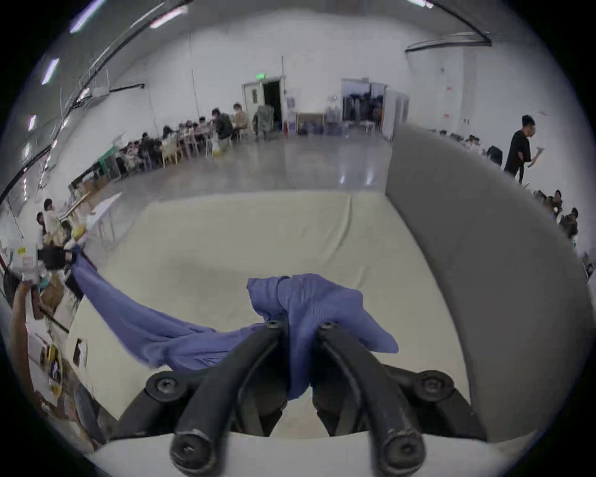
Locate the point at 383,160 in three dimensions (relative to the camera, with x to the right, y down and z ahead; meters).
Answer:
(1.891, -1.732, 3.369)

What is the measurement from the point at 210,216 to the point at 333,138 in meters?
5.18

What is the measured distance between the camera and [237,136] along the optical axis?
14.630 feet

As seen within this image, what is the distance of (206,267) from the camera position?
711mm

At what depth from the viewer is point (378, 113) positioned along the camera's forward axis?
5.10m

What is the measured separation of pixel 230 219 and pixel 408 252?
3.119 ft

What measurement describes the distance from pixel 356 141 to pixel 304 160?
2549 mm

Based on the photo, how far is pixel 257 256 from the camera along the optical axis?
753 mm

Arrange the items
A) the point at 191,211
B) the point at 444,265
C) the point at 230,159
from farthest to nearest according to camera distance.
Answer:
the point at 230,159 > the point at 191,211 > the point at 444,265

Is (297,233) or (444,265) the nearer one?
(444,265)

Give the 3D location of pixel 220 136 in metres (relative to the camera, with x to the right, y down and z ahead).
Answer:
(-1.975, -2.624, 3.753)

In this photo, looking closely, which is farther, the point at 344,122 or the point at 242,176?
the point at 344,122

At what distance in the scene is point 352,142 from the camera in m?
4.56

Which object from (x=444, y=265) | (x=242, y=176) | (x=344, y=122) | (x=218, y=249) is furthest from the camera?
(x=344, y=122)

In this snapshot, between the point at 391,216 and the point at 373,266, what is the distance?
411 millimetres

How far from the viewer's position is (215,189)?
2.46m

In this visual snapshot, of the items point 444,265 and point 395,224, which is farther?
point 395,224

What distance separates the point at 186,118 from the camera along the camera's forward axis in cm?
504.0

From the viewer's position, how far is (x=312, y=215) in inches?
37.54

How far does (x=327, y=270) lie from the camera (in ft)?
2.23

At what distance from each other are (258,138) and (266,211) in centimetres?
542.5

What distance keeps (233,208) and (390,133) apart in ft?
20.41

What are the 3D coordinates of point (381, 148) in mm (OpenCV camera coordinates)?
(2322, -2501, 4162)
